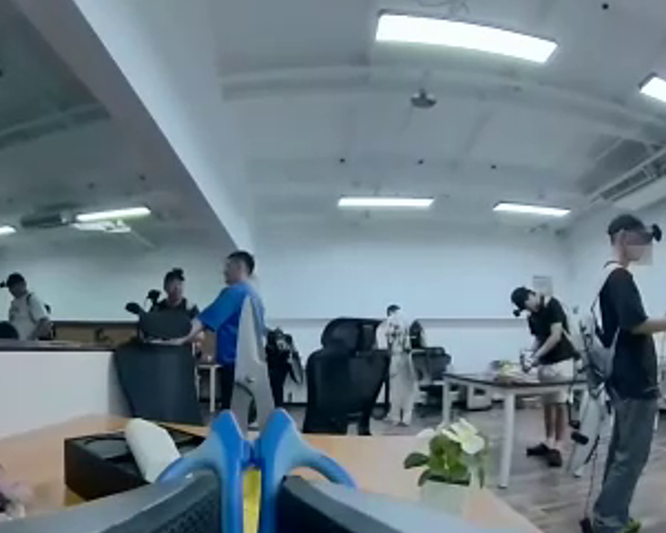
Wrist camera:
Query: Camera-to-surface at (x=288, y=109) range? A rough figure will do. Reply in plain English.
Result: 3.5 m from the camera.
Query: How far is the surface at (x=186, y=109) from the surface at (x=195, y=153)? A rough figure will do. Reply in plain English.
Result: Roughly 0.3 m.
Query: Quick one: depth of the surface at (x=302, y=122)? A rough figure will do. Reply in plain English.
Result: Close to 3.7 m.
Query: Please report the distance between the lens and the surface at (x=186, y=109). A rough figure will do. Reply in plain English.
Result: I'd estimate 2.1 m.
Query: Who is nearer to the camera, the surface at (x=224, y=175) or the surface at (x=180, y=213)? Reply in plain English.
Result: Closer: the surface at (x=224, y=175)
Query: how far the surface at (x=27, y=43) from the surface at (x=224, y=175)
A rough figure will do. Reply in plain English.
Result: The distance is about 2.2 m.
